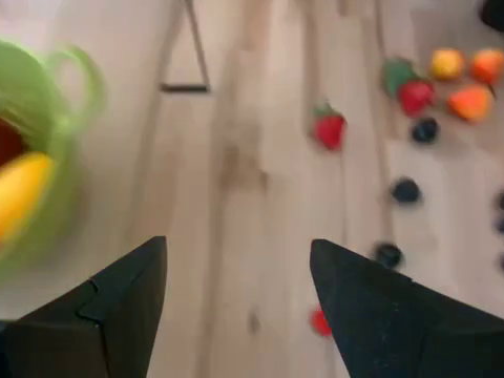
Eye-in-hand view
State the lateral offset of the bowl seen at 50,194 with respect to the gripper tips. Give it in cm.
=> 8 centimetres left, roughly.
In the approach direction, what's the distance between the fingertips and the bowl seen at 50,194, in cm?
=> Around 4 centimetres to go.
